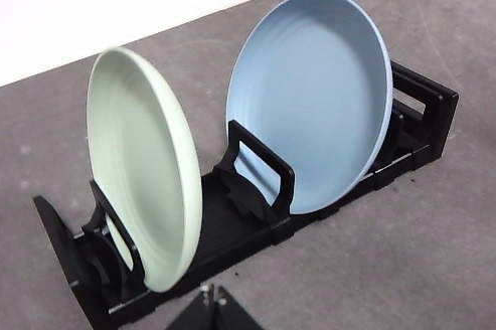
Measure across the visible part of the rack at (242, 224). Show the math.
Physical size ≈ 12.9 cm
Edge pixels: (234, 120), (283, 239)
Apparent size = √((283 - 234)² + (239 - 120)²) = 129 px
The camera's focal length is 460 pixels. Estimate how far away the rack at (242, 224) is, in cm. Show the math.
Distance = focal length × physical size / apparent size = 460 × 12.9 / 129 = 46.0 cm
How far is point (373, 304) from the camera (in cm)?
38.1
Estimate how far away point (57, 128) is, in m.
0.620
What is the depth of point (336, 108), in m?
0.428
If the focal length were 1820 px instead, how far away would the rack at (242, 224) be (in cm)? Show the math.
Distance = focal length × physical size / apparent size = 1820 × 12.9 / 129 = 182.0 cm
